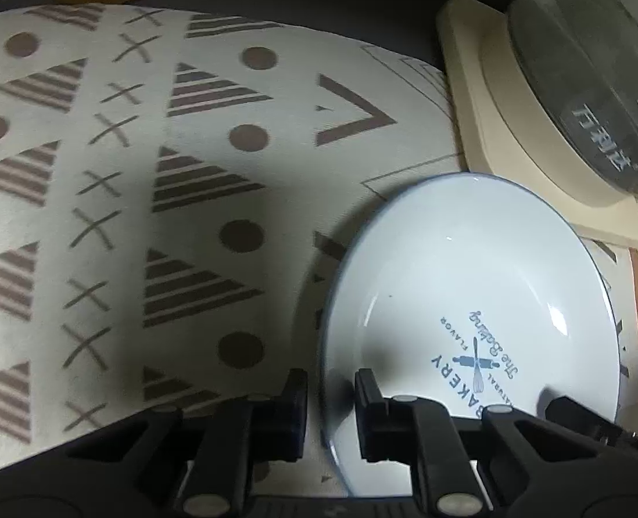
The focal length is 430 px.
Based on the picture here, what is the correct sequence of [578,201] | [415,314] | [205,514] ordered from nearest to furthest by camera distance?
[205,514] → [415,314] → [578,201]

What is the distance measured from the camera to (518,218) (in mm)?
201

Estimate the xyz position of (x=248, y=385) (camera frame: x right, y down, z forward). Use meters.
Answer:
(-0.028, 0.050, 0.165)

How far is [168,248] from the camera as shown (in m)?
0.168

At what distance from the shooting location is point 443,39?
24.1cm

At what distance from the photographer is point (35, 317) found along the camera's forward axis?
0.141 metres

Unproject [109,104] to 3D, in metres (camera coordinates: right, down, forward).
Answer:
(-0.096, -0.071, 0.173)

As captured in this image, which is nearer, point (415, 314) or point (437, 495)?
point (437, 495)

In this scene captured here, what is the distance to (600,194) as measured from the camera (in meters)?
0.213

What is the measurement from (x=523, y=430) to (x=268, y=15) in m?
0.226

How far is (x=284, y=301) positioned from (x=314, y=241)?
0.030 meters

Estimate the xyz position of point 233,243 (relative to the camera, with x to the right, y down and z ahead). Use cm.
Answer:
(-3.5, -0.6, 17.7)

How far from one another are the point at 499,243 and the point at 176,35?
0.194 meters

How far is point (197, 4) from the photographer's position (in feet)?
0.652

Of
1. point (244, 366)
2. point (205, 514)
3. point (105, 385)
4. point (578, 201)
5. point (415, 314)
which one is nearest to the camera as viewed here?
point (205, 514)

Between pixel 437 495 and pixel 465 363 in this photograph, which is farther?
pixel 465 363

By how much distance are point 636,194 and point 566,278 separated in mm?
75

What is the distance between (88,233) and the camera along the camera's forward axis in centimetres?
15.7

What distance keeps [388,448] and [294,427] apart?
25mm

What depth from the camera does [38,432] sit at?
130 mm

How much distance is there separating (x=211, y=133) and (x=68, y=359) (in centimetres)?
11.4

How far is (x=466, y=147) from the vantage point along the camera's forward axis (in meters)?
0.221

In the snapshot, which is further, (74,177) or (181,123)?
(181,123)
